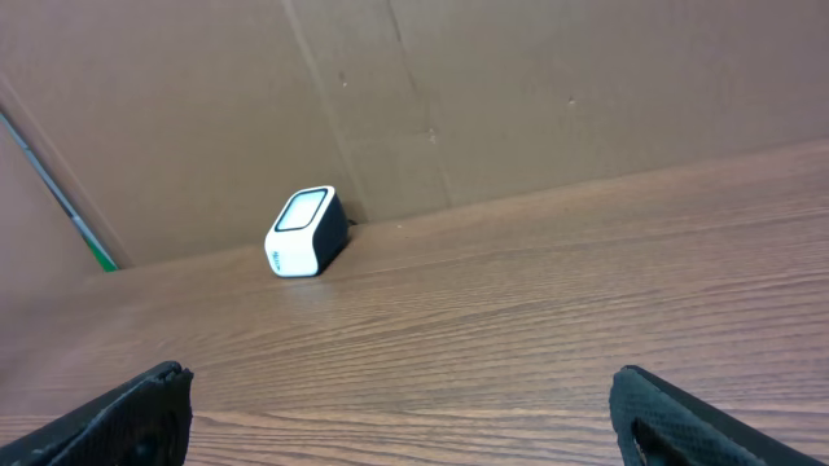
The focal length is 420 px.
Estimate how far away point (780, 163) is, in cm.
47.5
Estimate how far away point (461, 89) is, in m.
0.569
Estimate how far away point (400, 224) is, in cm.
66.1
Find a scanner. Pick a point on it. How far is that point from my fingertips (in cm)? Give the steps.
Where the fingertips would meet: pixel (409, 385), depth ≈ 9.5 cm
Scanner: pixel (306, 233), depth ≈ 57.3 cm
Forward = object depth − fingertip depth = 57.3 − 9.5 = 47.8 cm
Right of the fingertips ≈ -14.2 cm
Down from the fingertips ≈ -3.2 cm
Distance = √(forward² + right² + down²) = √(47.8² + (-14.2)² + (-3.2)²) = 50.0 cm
